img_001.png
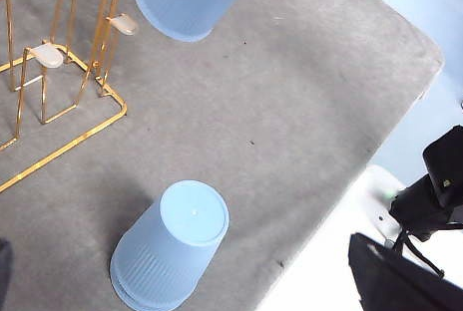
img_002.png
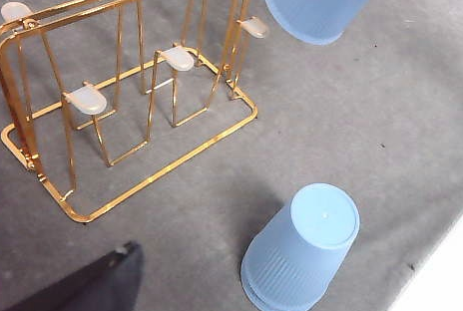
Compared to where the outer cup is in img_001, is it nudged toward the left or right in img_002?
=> right
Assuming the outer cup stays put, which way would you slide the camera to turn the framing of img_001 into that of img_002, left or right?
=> left
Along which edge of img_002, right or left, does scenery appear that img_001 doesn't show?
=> left
